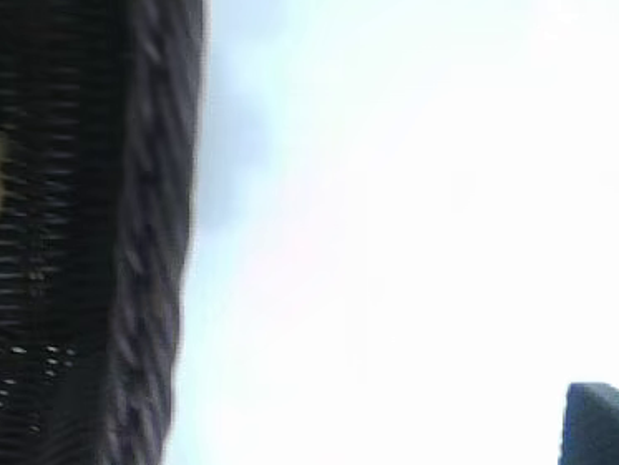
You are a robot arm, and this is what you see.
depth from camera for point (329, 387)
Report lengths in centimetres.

29.2 centimetres

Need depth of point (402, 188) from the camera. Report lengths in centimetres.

28.7 centimetres

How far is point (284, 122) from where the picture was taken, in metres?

0.283 metres

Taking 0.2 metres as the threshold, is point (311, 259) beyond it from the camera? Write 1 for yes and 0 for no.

1

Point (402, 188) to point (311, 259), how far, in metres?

0.039 metres

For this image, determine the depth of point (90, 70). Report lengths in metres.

0.259 metres

